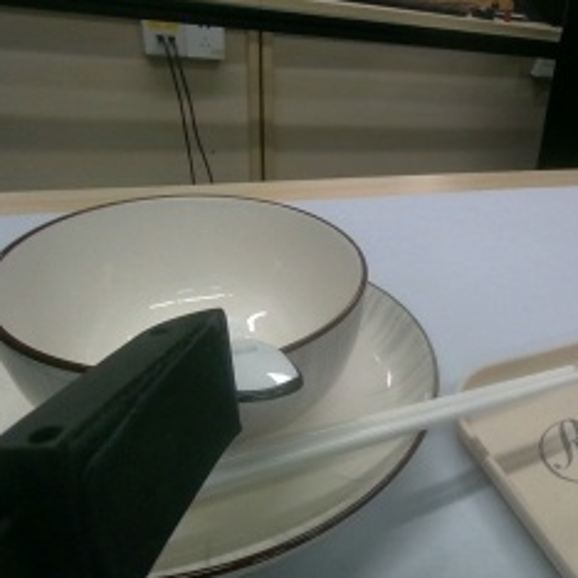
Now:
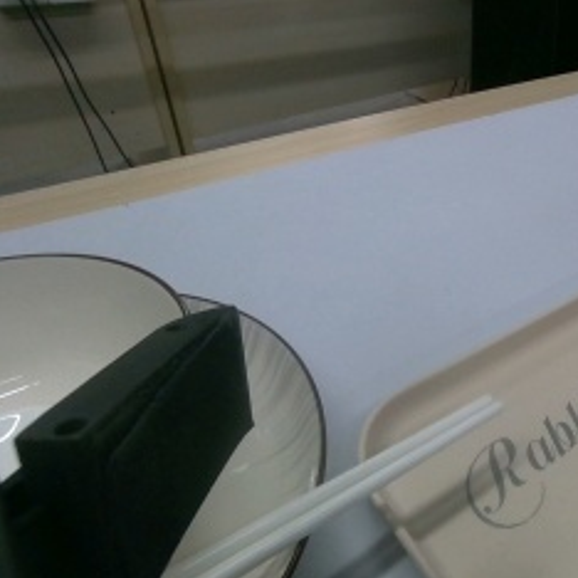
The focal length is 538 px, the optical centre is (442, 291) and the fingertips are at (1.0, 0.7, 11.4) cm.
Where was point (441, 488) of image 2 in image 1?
[518, 444]
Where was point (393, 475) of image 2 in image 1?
[492, 406]
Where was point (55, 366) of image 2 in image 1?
[238, 283]
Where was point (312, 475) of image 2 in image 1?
[426, 394]
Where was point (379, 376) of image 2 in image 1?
[468, 356]
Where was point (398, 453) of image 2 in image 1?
[497, 390]
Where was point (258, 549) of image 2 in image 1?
[378, 430]
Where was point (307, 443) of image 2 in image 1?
[423, 375]
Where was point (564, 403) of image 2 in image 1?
out of view
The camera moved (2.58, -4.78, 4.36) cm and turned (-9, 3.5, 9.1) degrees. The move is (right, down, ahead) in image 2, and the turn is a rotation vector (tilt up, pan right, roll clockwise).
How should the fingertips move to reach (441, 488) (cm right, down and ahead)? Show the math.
Match in image 1: (518, 444)
Lens distortion: small
Without the rotation = (518, 444) rotated by (9, -3.5, -9.1) degrees = (499, 345)
Disparity in y = 345 - 488 = -143 px
Pixels from centre = 345 - 291 = 54 px
Depth = (focal length * move down - pixels from centre * move ahead) / disparity = (538 * (-4.78) - 54 * 4.36) / (-143) = (-2571.64 - 235.44) / (-143) = -2807.08 / (-143) = 19.6 cm
Right of the camera = (x - centre x) * depth / focal length = (441 - 442) * 19.6 / 538 = 0.0 cm
Down from the camera = (y - centre y) * depth / focal length = (488 - 291) * 19.6 / 538 = 7.2 cm
From the fingertips = (right, down, depth) - fingertips = (0.0, 7.2, 19.6) - (1.0, 0.7, 11.4) = (-1.0, 6.5, 8.2) cm
Would the fingertips close on that exact spot? no
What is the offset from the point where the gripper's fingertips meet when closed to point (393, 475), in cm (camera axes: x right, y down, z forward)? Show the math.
Match in image 1: (492, 406)
Lens distortion: small
Without the rotation = (492, 406) rotated by (9, -3.5, -9.1) degrees = (469, 313)
Disparity in y = 313 - 475 = -162 px
Pixels from centre = 313 - 291 = 22 px
Depth = (focal length * move down - pixels from centre * move ahead) / disparity = (538 * (-4.78) - 22 * 4.36) / (-162) = (-2571.64 - 95.92) / (-162) = -2667.56 / (-162) = 16.5 cm
Right of the camera = (x - centre x) * depth / focal length = (393 - 442) * 16.5 / 538 = -1.5 cm
Down from the camera = (y - centre y) * depth / focal length = (475 - 291) * 16.5 / 538 = 5.6 cm
From the fingertips = (right, down, depth) - fingertips = (-1.5, 5.6, 16.5) - (1.0, 0.7, 11.4) = (-2.5, 4.9, 5.1) cm
Would the fingertips close on that exact spot? no
